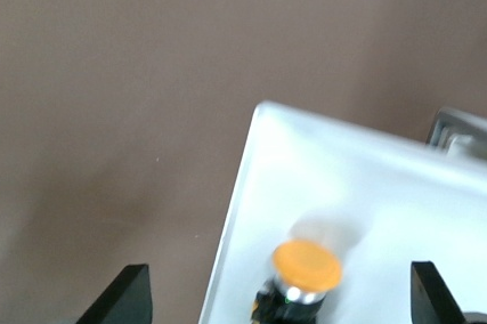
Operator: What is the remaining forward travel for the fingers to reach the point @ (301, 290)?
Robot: 6.4 centimetres
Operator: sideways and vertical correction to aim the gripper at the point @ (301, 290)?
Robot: right 0.7 centimetres, down 4.3 centimetres
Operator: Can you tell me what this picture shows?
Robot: A gripper's dark fingers reach in from the bottom edge near a white tray holding a small dark object with an orange round top, all on a brown surface.
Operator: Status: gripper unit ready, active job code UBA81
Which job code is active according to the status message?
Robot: UBA81
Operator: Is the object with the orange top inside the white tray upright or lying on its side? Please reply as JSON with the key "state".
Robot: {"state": "upright"}
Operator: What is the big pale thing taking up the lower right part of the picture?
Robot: A white tray or shallow box
